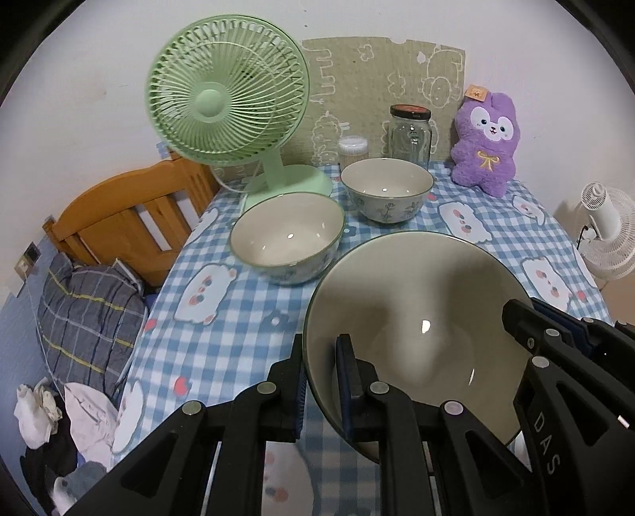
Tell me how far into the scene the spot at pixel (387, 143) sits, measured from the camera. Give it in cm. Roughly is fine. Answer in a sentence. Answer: The estimated depth of the spot at pixel (387, 143) from the camera is 44 cm.
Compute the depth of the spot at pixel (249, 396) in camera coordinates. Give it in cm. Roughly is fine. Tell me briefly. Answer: The spot at pixel (249, 396) sits 7 cm from the camera.
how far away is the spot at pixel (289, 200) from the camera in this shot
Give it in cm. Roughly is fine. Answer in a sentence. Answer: The spot at pixel (289, 200) appears at a camera distance of 30 cm.
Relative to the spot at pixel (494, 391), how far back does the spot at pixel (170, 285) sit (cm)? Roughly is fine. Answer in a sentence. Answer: Measured from the camera, the spot at pixel (170, 285) sits behind the spot at pixel (494, 391) by 21 cm.
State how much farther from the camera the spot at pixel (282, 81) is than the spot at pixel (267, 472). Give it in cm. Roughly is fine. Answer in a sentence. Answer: Seen from the camera, the spot at pixel (282, 81) lies further off than the spot at pixel (267, 472) by about 4 cm.
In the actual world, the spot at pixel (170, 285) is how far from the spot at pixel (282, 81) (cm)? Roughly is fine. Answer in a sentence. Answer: The spot at pixel (170, 285) and the spot at pixel (282, 81) sit about 31 cm from each other.
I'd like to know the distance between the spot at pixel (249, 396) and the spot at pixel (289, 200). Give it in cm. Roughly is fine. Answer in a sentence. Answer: Measured in 3D, the distance from the spot at pixel (249, 396) to the spot at pixel (289, 200) is 26 cm.
